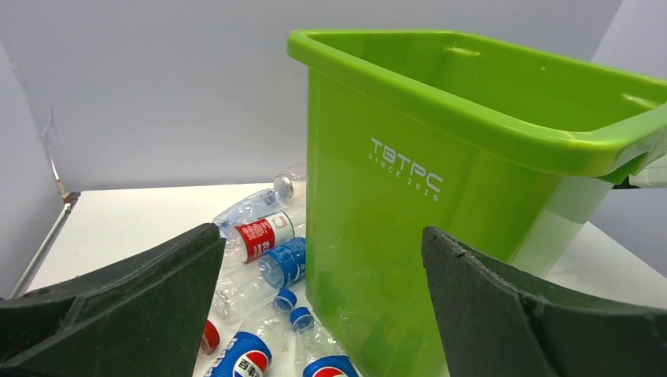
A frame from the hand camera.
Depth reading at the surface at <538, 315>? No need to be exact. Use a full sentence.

The distance between the lens and the surface at <538, 315> is 6 centimetres.

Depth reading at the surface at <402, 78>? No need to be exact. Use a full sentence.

The distance between the lens and the surface at <402, 78> is 23 centimetres.

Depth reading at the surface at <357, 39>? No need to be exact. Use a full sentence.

The distance between the lens and the surface at <357, 39> is 38 centimetres.

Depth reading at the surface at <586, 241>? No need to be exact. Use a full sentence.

The distance between the lens and the surface at <586, 241> is 72 centimetres.

